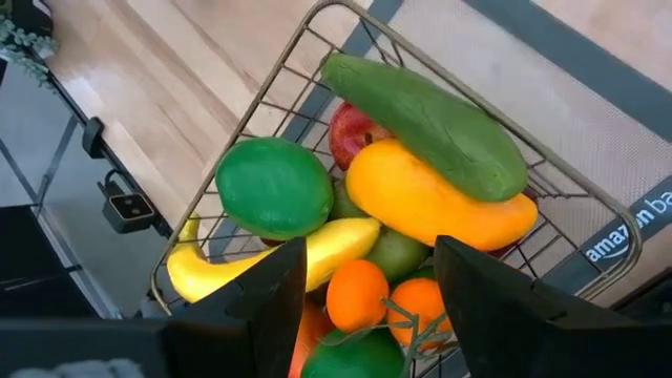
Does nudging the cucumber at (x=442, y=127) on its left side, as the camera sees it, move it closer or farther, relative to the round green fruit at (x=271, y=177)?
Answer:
farther
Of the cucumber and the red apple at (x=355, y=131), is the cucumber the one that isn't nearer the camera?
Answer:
no
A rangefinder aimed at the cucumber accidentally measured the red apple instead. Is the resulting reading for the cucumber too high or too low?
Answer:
too high
